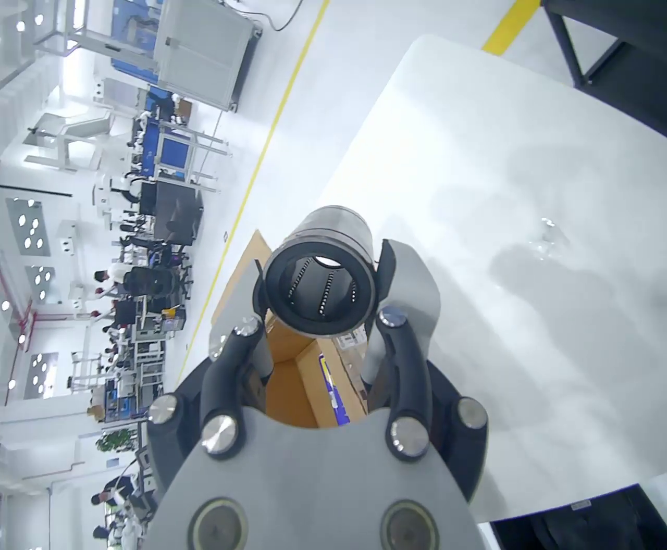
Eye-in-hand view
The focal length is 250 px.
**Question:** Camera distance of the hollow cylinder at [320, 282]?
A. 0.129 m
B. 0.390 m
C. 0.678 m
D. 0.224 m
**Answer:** A

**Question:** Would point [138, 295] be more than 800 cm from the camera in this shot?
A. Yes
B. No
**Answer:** B

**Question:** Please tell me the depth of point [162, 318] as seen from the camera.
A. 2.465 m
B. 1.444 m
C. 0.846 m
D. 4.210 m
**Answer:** D

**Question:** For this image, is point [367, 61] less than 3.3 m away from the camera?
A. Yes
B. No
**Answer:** A

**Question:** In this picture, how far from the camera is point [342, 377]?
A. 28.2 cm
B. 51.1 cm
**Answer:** A

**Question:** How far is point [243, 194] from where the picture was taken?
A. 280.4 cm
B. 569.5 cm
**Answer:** A

